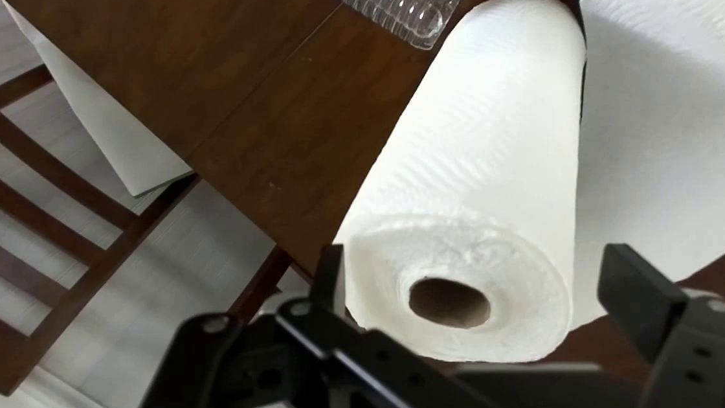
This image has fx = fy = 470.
Query: What's the distance to the wide loose sheet at column 678, row 158 from the camera position? Answer in inches. Round it.
Result: Approximately 17 in
Query: If you measured from the camera, how much farther would point column 2, row 353 be than point column 467, row 220? Answer in inches. Round it.
Result: Approximately 27 in
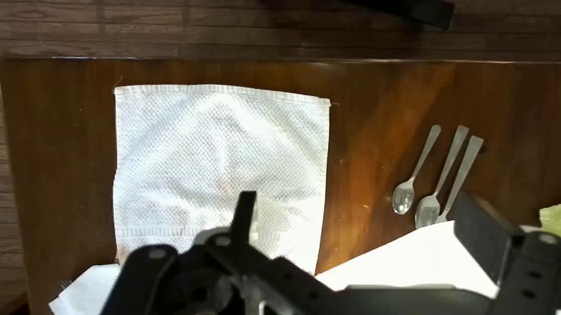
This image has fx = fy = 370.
Query: What's the distance to the bright white sheet at column 416, row 263 from the camera position? Answer in inches. Round it.
Result: Approximately 18 in
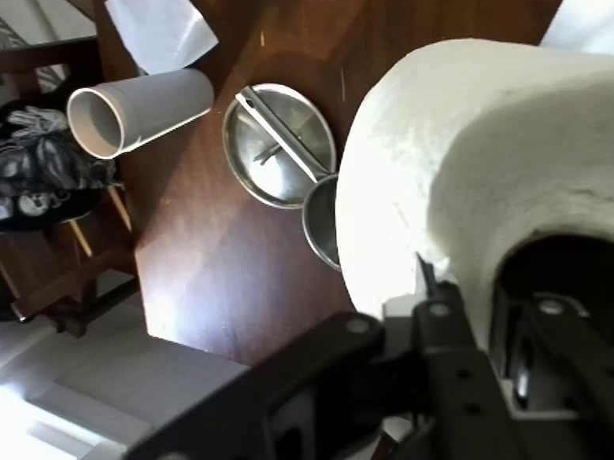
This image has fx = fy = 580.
Query: What's the distance to the hollow core at column 577, row 263 from the camera position? Answer in inches. Round it.
Result: Approximately 7 in
